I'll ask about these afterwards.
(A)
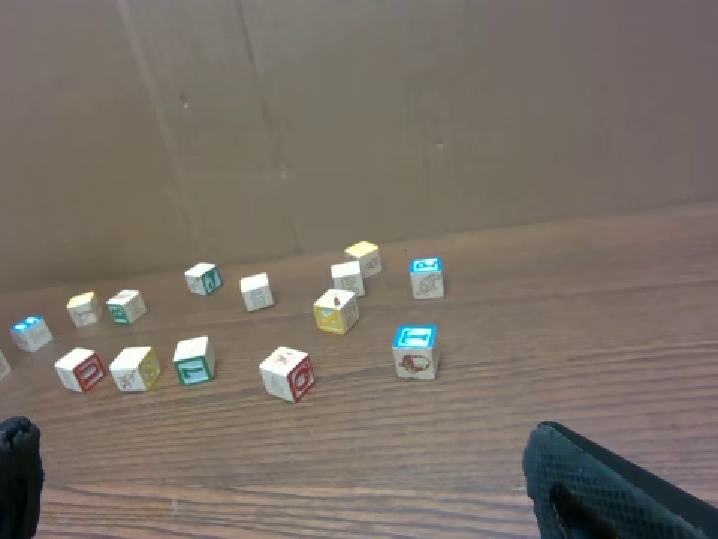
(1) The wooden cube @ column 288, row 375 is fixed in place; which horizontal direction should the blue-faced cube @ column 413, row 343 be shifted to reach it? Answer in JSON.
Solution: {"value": "left"}
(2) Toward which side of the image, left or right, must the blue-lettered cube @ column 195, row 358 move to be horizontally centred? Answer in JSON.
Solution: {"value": "right"}
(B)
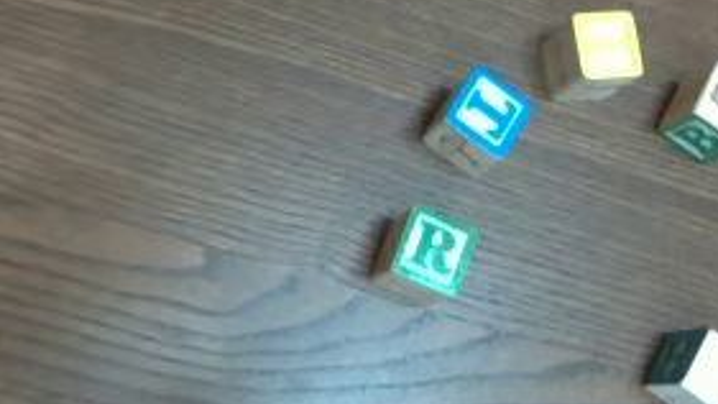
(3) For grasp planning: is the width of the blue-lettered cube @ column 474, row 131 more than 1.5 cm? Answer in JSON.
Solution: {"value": true}
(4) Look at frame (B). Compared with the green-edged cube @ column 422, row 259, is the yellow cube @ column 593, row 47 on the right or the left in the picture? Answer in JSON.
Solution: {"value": "right"}
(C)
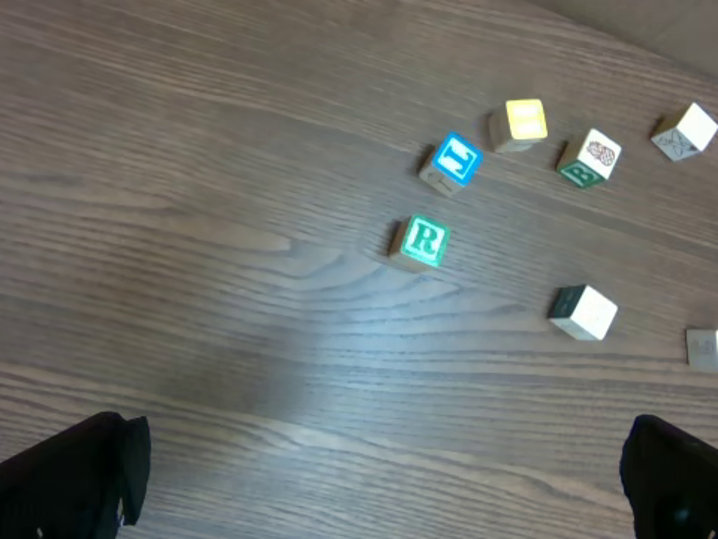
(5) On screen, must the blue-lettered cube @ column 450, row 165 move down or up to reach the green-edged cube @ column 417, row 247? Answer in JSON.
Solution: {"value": "down"}
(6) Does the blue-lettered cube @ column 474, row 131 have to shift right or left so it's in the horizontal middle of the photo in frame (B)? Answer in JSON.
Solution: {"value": "left"}
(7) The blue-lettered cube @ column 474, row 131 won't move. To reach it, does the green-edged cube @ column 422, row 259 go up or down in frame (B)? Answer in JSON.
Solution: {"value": "up"}
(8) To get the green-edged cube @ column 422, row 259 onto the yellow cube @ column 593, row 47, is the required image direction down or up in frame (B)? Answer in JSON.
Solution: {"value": "up"}
